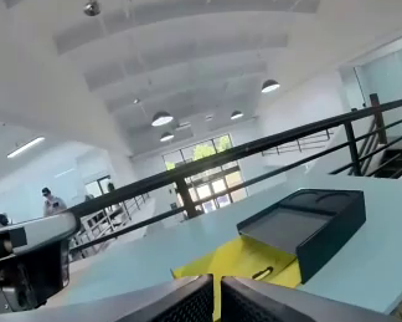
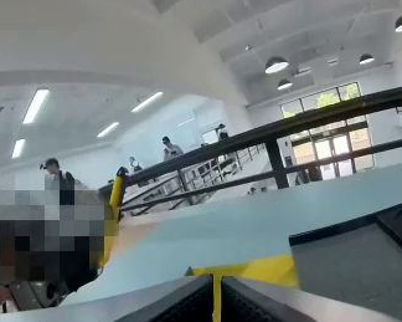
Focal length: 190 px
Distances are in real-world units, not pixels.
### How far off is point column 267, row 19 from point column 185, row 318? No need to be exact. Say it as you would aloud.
four hundred ninety-eight centimetres

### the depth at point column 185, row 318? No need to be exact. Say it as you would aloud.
seven centimetres

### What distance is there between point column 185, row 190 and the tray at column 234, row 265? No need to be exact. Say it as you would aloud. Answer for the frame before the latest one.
sixty-eight centimetres

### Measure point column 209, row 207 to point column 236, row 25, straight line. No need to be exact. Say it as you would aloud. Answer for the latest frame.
four hundred thirty-seven centimetres

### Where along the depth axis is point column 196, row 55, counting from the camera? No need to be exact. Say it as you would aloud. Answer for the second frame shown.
three hundred ninety-four centimetres

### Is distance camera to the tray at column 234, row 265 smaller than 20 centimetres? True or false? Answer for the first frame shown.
false

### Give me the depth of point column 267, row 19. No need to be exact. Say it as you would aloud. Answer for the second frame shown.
three hundred fifty-seven centimetres

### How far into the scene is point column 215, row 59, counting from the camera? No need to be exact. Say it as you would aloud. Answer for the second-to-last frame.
four hundred fifty-six centimetres

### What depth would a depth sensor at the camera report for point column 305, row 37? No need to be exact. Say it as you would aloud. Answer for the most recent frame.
four hundred nineteen centimetres

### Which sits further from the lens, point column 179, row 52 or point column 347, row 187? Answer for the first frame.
point column 179, row 52

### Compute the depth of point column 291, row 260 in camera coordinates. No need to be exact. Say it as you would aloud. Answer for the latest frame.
twenty-six centimetres

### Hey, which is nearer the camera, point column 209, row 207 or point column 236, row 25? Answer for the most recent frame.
point column 209, row 207

